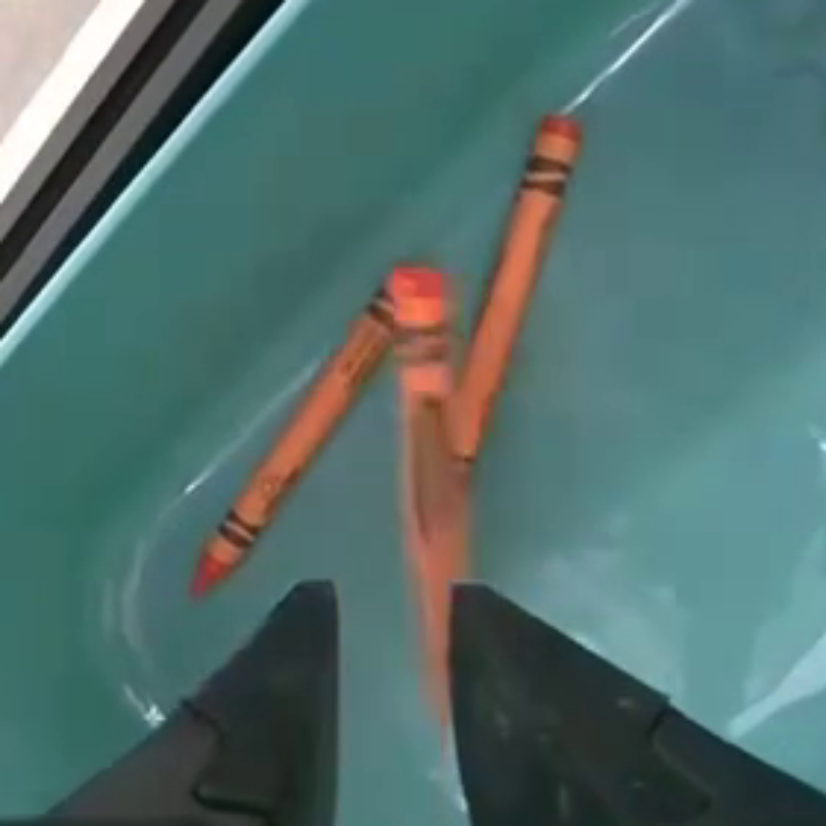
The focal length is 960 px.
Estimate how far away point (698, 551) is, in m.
0.192
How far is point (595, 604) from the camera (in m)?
0.200
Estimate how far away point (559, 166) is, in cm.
18.8
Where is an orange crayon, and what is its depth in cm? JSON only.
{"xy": [348, 371], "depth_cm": 20.8}
